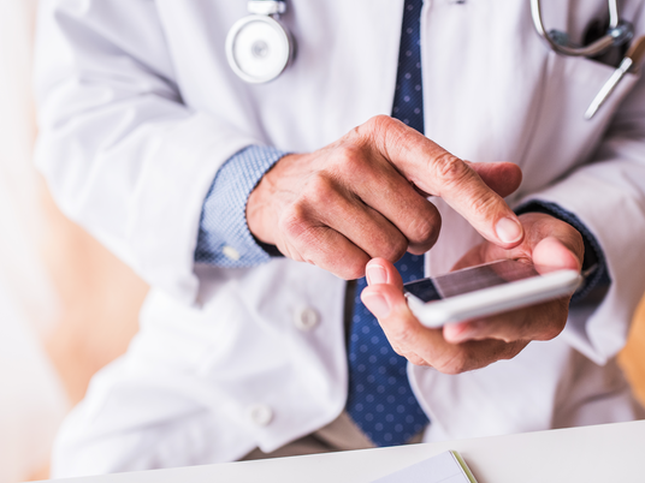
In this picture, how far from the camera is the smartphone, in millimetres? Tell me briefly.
Close to 464 mm.
